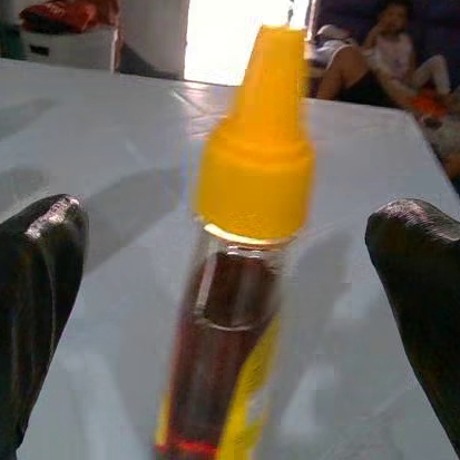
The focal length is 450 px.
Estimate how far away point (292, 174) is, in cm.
10.2
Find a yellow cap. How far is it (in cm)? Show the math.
Position in the image: (260, 157)
Endpoints: (246, 235), (280, 27)
Span in the image = √((280 - 246)² + (235 - 27)²) = 211 px
Real span ≈ 4.8 cm
Depth = focal length × real span / span in the image = 450 × 4.8 / 211 = 10.2 cm
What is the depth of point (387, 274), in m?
0.096
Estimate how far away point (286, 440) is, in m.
0.186
